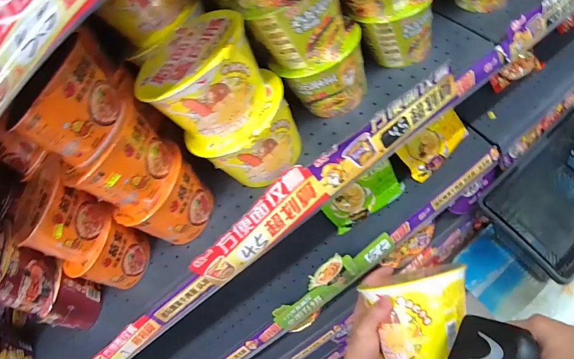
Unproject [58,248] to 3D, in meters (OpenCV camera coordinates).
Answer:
(-0.320, 0.087, 0.430)

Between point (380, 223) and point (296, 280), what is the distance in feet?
0.682

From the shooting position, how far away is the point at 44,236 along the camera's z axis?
0.400 m

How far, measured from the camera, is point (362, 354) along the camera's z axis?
0.422 metres

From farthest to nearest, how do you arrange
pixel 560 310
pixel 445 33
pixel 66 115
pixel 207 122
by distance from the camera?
pixel 560 310
pixel 445 33
pixel 207 122
pixel 66 115

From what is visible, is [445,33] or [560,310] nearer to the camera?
[445,33]

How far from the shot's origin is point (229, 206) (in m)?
0.539

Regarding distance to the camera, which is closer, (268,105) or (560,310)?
(268,105)

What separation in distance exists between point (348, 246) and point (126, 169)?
19.19 inches

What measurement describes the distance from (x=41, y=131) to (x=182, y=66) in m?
0.173

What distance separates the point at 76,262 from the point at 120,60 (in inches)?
11.75

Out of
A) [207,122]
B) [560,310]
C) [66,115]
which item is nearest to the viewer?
[66,115]

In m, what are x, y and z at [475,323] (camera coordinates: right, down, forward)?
(0.201, 0.160, 0.343)

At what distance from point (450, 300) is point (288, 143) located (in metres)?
0.287

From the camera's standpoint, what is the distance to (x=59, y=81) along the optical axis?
311mm

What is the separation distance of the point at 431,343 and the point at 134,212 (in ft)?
1.335

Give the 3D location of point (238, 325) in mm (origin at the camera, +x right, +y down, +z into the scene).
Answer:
(-112, 307, 743)

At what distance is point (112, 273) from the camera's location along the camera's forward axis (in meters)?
0.493

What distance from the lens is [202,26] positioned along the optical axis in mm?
421

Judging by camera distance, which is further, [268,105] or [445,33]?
[445,33]

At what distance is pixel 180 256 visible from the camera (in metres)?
0.535

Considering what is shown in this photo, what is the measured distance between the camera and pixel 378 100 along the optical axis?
52.1 centimetres

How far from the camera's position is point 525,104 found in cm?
74.1
